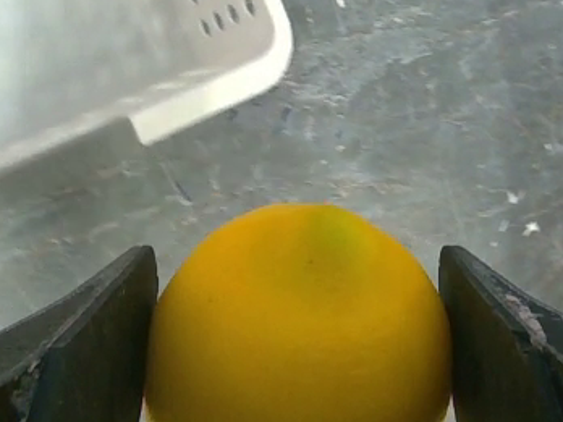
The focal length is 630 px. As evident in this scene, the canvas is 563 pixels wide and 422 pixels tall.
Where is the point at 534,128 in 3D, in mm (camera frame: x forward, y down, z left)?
(378, -51, -155)

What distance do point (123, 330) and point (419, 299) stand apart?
0.06m

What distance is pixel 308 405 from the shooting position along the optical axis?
0.10 m

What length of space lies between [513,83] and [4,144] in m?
0.28

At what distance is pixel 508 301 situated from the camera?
0.11 meters

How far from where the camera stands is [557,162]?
0.39m

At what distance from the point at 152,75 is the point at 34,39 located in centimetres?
5.1

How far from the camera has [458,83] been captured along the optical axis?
1.155 feet

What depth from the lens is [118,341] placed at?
115mm

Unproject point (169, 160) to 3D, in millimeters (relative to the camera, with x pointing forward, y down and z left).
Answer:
(291, -23, 51)

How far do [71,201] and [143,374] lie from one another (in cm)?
16.3

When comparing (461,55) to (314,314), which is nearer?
(314,314)

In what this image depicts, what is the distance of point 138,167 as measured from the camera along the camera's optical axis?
286mm

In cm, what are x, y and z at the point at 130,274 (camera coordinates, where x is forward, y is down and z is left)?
(12.5, 1.2, 2.9)

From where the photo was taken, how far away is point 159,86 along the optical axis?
0.28 m

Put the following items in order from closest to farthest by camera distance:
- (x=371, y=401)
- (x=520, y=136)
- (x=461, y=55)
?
(x=371, y=401) → (x=461, y=55) → (x=520, y=136)

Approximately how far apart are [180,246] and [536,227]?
0.22 metres

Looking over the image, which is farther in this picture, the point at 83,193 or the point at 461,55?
the point at 461,55

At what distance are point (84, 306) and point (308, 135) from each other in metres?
0.22

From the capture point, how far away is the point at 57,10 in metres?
0.26

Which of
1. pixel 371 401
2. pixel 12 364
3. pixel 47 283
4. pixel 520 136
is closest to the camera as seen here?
pixel 12 364

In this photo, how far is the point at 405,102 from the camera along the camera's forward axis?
33.9 centimetres

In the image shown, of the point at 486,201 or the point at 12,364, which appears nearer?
the point at 12,364
